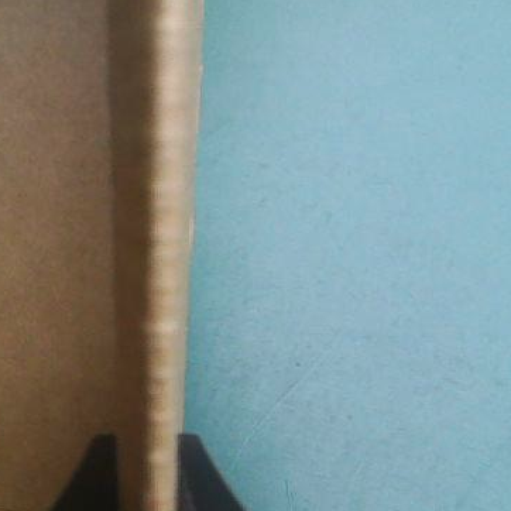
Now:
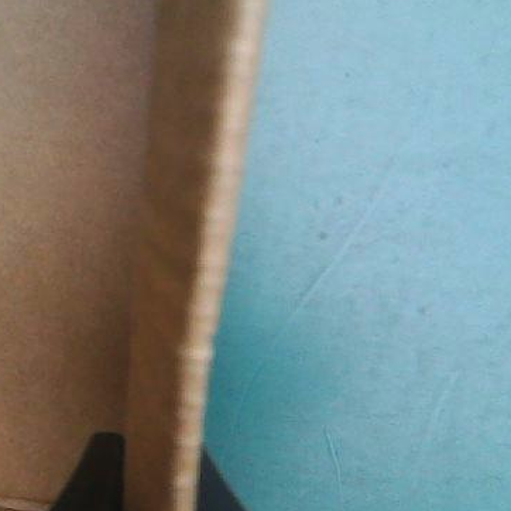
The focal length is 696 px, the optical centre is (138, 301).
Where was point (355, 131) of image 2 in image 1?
[320, 312]
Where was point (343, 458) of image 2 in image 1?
[296, 499]
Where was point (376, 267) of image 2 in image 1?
[325, 387]
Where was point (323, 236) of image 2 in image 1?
[298, 365]
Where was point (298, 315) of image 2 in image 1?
[279, 407]
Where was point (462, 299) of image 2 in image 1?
[372, 414]
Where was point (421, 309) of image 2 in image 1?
[349, 416]
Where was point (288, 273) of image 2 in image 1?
[276, 382]
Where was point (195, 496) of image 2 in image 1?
on the gripper
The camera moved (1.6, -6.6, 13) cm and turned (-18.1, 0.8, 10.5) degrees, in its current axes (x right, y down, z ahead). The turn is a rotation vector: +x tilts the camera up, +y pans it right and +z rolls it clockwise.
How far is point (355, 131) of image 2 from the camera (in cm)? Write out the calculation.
Same point in image 1: (320, 312)
Lens distortion: small
Corrected for the turn = (320, 312) rotated by (18.1, -0.8, -10.5) degrees = (297, 52)
Shift in y = 52 - 131 = -79 px
Pixels from centre = 52 - 301 = -249 px
Depth = (focal length * move down - pixels from centre * move ahead) / shift = (696 * (-6.6) - (-249) * 13) / (-79) = (-4593.6 - (-3237)) / (-79) = -1356.6 / (-79) = 17.2 cm
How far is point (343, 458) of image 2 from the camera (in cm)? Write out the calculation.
Same point in image 1: (296, 499)
Lens distortion: small
Corrected for the turn = (296, 499) rotated by (18.1, -0.8, -10.5) degrees = (293, 245)
Shift in y = 245 - 458 = -213 px
Pixels from centre = 245 - 301 = -56 px
Depth = (focal length * move down - pixels from centre * move ahead) / shift = (696 * (-6.6) - (-56) * 13) / (-213) = (-4593.6 - (-728)) / (-213) = -3865.6 / (-213) = 18.1 cm
